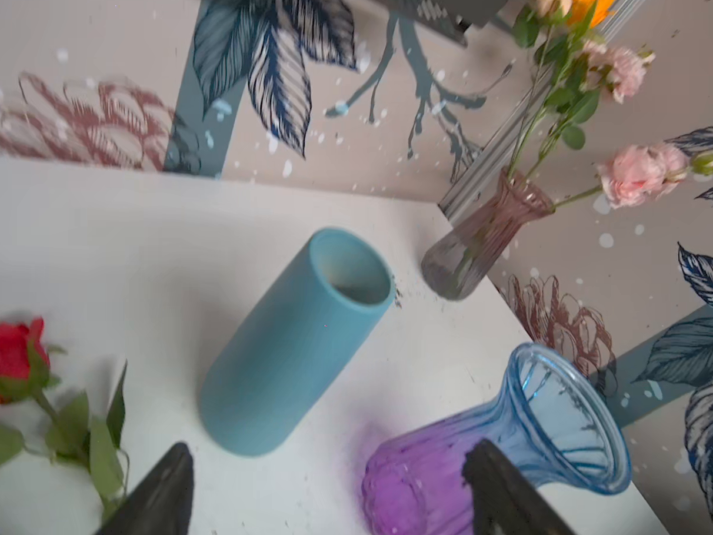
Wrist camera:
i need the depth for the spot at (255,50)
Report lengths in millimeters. Roughly 498 mm.
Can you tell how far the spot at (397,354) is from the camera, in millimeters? Roughly 572 mm.
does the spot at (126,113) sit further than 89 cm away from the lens No.
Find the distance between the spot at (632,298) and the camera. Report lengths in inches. Roughly 27.9 in.
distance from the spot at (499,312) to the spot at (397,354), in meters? Roughly 0.300 m.
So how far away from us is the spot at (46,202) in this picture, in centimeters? Roughly 42.1 cm.
